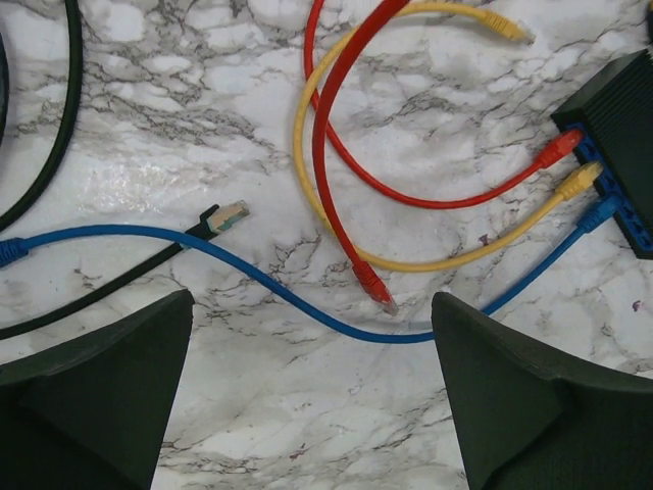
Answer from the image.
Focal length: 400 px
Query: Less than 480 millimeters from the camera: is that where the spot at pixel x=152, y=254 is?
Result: yes
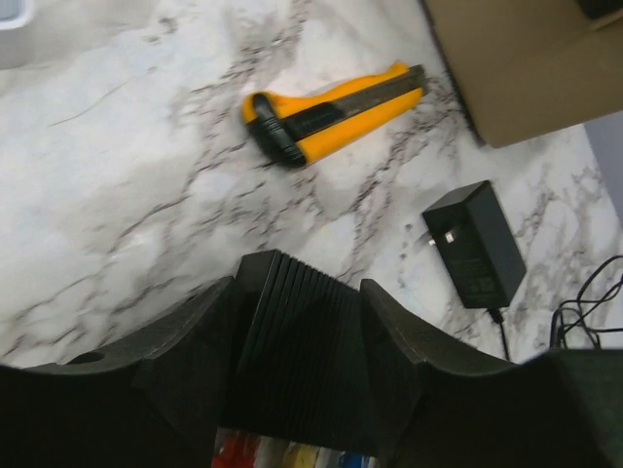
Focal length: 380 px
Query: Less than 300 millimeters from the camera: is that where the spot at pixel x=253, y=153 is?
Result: yes
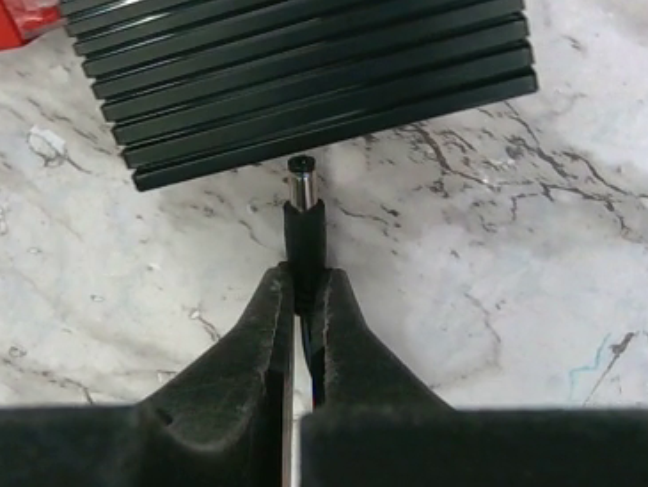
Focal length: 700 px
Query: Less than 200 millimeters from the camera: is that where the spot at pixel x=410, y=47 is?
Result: yes
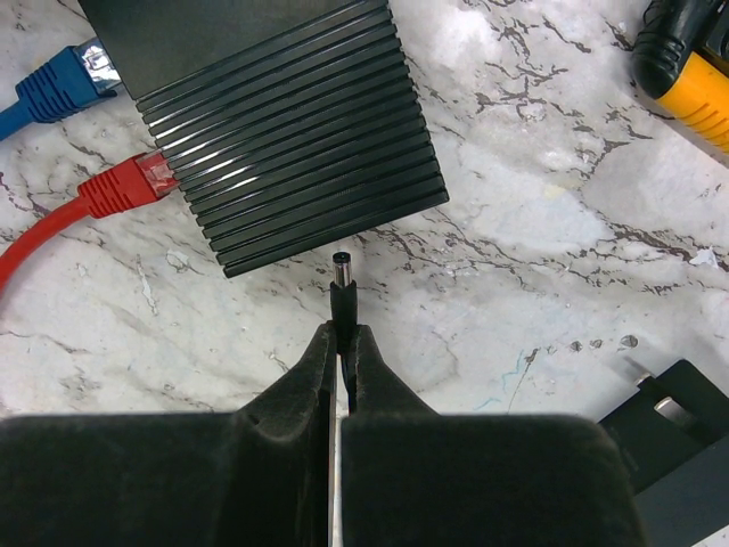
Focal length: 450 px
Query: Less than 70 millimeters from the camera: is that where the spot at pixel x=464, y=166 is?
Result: no
